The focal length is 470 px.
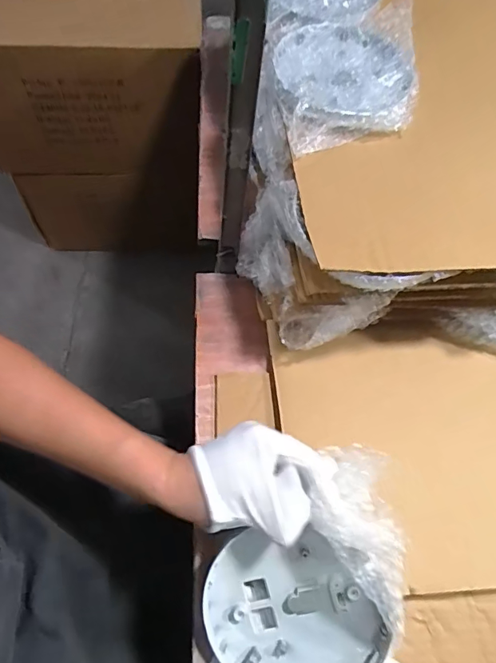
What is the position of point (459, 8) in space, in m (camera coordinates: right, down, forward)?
(0.234, -0.360, 0.530)

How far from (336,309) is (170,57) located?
0.56 meters

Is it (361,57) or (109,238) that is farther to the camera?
(109,238)

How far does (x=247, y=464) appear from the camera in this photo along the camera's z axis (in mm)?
339

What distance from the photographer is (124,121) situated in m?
0.87

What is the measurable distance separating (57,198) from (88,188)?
0.09m

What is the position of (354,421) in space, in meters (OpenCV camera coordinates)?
(0.100, 0.085, 0.452)

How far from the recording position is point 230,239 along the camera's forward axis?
46.2cm

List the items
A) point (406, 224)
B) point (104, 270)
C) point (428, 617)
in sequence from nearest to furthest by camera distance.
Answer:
1. point (428, 617)
2. point (406, 224)
3. point (104, 270)

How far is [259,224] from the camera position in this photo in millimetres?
467

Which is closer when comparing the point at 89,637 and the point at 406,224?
the point at 89,637

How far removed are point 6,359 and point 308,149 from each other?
317mm

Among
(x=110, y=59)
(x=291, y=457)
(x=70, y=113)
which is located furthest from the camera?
(x=70, y=113)

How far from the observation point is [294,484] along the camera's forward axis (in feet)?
1.08

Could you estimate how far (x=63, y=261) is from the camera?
4.035 ft

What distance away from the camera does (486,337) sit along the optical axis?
0.48 m

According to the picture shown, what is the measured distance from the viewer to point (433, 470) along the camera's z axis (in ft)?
1.42

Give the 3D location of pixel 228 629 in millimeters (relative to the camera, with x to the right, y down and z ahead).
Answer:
(-16, 231, 366)

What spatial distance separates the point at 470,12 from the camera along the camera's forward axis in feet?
1.77

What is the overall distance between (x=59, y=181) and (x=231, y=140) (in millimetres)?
817

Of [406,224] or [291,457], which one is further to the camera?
[406,224]

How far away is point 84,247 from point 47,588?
972mm

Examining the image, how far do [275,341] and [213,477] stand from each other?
0.539 ft
